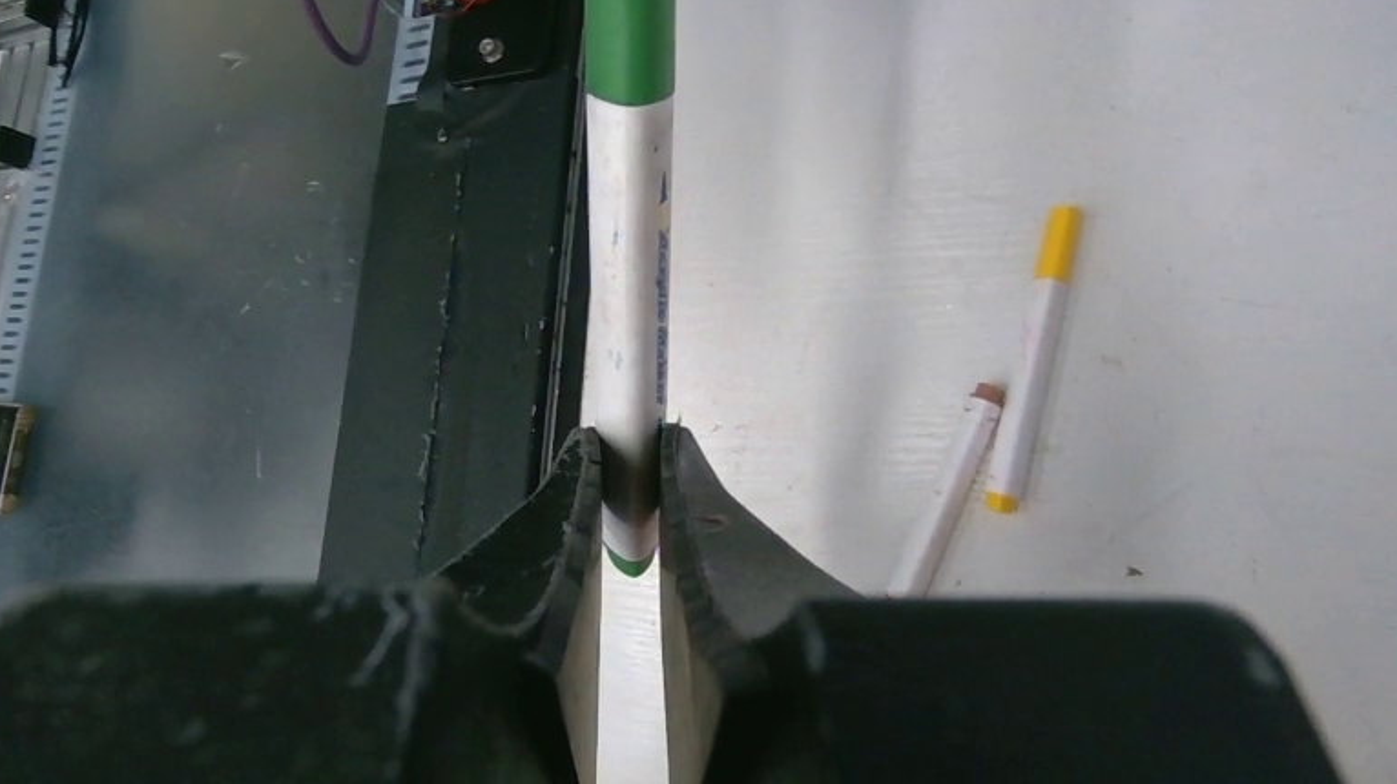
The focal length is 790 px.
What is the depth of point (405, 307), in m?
0.444
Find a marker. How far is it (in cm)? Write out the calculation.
Pixel: (1062, 236)
Edges: (999, 510), (1071, 207)
Size in pixels = sqrt((1071 - 999)^2 + (510 - 207)^2) = 311 px
Physical size ≈ 12.1 cm
Depth = focal length * physical size / size in pixels = 790 * 12.1 / 311 = 30.7 cm
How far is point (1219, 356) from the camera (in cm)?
28.5
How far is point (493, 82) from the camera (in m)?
0.445
